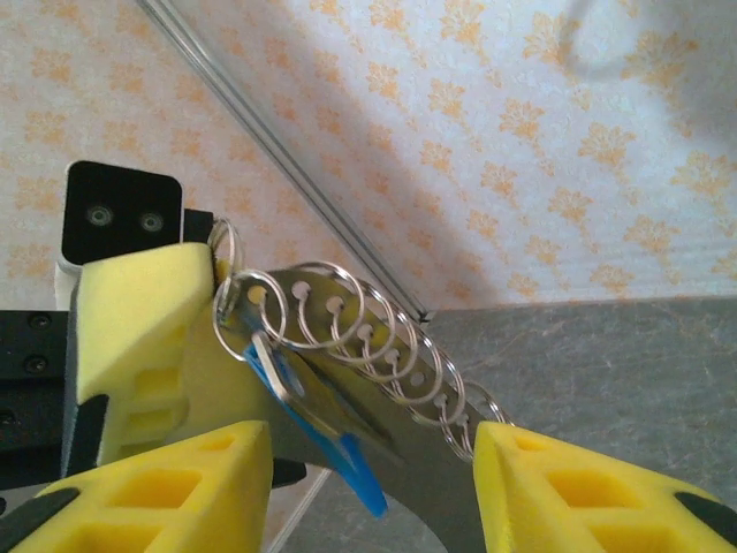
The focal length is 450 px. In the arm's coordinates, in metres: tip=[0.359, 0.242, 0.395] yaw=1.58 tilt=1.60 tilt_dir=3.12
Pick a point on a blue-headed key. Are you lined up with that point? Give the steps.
Blue-headed key: pixel (328, 432)
Going straight down, the gripper lands: below the picture
Gap right in the picture ~ -0.012 m
Gap up in the picture ~ 0.010 m
Picture right, in the arm's axes = (cos(yaw), sin(yaw)) = (cos(1.58), sin(1.58)) = (-0.009, 1.000)
Picture up, in the arm's axes = (-sin(yaw), cos(yaw)) = (-1.000, -0.009)
Move = gap right * picture right + gap up * picture up = -0.012 * (-0.009, 1.000) + 0.010 * (-1.000, -0.009) = (-0.010, -0.012) m
Goal = tip + move = (0.359, 0.242) + (-0.010, -0.012) = (0.349, 0.230) m
Length of the move = sqrt((-0.010)**2 + (-0.012)**2) = 0.016 m
Lined up (within 0.02 m)? 0.016 < 0.02, so yes
